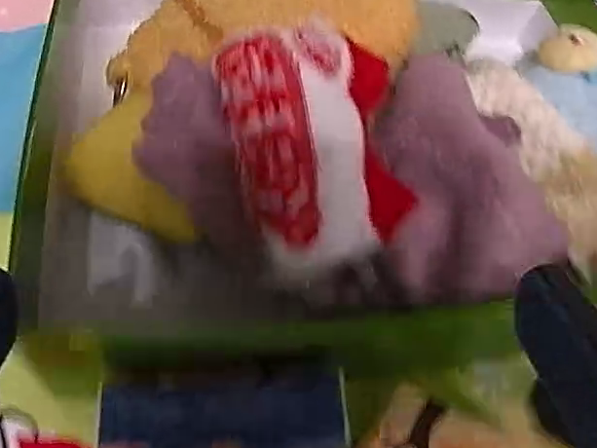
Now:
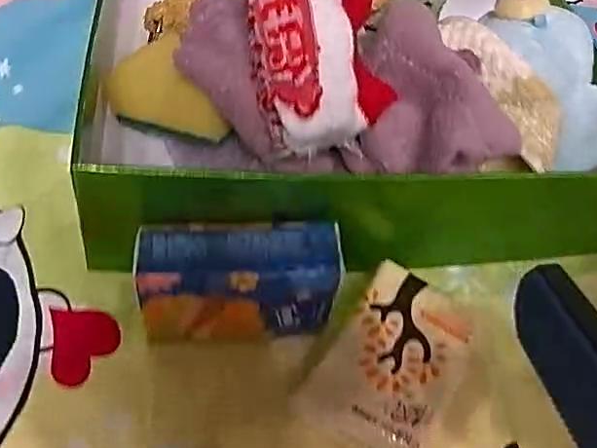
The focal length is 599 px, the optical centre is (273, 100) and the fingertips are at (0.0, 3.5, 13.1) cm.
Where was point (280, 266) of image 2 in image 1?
[272, 432]
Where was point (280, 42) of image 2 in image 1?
[266, 154]
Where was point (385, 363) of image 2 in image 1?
out of view
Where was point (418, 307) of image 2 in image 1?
[436, 438]
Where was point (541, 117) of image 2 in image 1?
[594, 205]
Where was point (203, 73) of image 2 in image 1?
[171, 171]
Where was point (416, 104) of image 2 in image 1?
[442, 202]
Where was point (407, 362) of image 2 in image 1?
out of view
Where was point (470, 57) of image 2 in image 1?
[509, 129]
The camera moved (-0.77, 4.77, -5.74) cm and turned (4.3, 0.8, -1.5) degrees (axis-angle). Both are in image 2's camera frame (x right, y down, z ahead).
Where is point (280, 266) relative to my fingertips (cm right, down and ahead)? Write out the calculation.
Match in image 1: (272, 432)
Lens distortion: too large to triangulate
Depth by eye ~ 20.0 cm
Right of the camera ~ 0.2 cm
Down from the camera ~ 5.7 cm
Offset = (right, down, depth) - fingertips = (0.2, 5.7, 20.0) - (0.0, 3.5, 13.1) = (0.2, 2.2, 6.9) cm
Between the fingers? no
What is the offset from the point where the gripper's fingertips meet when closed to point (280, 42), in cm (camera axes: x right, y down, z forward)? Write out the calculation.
Match in image 1: (266, 154)
Lens distortion: small
With the camera's turn undone = (266, 154) rotated by (-4.3, -0.8, 1.5) degrees = (256, 199)
Disparity in y = 199 - 42 = 157 px
Pixels from centre = 199 - 100 = 99 px
Depth = (focal length * move down - pixels from centre * move ahead) / disparity = (599 * 4.77 - 99 * (-5.74)) / 157 = (2857.23 - (-568.26)) / 157 = 3425.49 / 157 = 21.8 cm
Right of the camera = (x - centre x) * depth / focal length = (280 - 273) * 21.8 / 599 = 0.3 cm
Down from the camera = (y - centre y) * depth / focal length = (42 - 100) * 21.8 / 599 = -2.1 cm
Offset = (right, down, depth) - fingertips = (0.3, -2.1, 21.8) - (0.0, 3.5, 13.1) = (0.3, -5.6, 8.7) cm
Between the fingers? no
